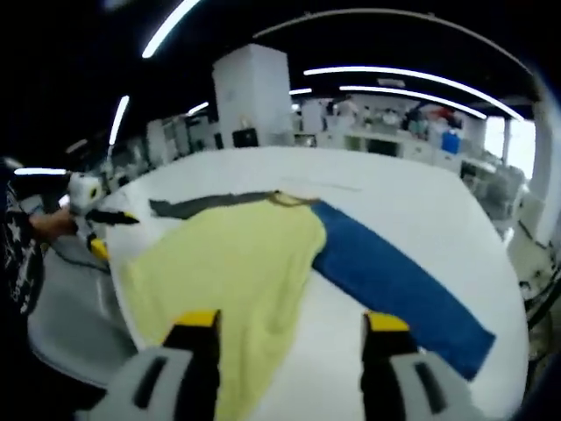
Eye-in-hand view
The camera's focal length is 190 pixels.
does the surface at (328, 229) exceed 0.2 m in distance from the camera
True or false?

true

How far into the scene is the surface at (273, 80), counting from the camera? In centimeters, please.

It's 248.1 cm away.

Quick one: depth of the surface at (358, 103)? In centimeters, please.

Maybe 499.4 cm.

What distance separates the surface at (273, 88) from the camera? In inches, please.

100.6 in.

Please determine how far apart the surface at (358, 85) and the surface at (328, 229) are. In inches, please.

roughly 271.7 in

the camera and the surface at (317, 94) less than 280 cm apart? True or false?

false

